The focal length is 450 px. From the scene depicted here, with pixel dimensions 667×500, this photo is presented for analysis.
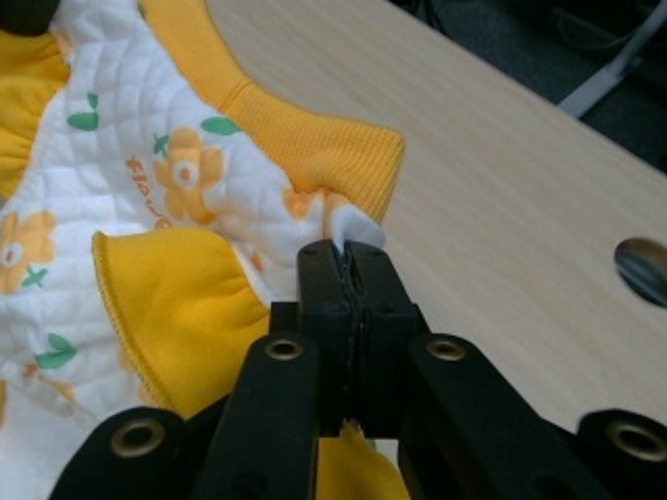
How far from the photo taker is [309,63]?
0.336 m

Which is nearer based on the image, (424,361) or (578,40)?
(424,361)

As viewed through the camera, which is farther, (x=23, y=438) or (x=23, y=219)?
(x=23, y=438)

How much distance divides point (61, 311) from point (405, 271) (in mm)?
177

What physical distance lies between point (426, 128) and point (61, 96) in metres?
0.235

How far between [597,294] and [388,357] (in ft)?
0.801

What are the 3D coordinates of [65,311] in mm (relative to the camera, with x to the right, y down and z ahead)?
(-87, 20, 141)

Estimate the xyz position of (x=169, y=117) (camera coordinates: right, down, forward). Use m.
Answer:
(-0.046, -0.037, 0.124)

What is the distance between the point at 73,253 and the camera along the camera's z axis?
0.142 metres

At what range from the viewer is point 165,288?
0.323ft

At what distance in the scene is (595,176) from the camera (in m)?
0.320

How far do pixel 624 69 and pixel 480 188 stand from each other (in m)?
1.447

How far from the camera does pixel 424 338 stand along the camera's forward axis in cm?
7.3

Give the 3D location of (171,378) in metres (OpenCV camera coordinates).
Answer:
(-0.035, 0.028, 0.096)

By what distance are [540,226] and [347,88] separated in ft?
0.527

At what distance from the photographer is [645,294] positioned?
279 millimetres

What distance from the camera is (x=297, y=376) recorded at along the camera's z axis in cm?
6.2

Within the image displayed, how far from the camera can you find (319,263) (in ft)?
0.290

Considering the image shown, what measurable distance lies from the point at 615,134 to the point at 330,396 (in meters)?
1.505

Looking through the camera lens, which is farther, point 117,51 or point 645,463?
point 117,51

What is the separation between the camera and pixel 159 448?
0.053 meters

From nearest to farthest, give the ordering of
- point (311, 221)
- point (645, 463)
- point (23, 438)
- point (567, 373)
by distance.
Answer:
point (645, 463) → point (311, 221) → point (23, 438) → point (567, 373)

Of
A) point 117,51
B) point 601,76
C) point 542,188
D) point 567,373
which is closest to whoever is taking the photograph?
point 117,51
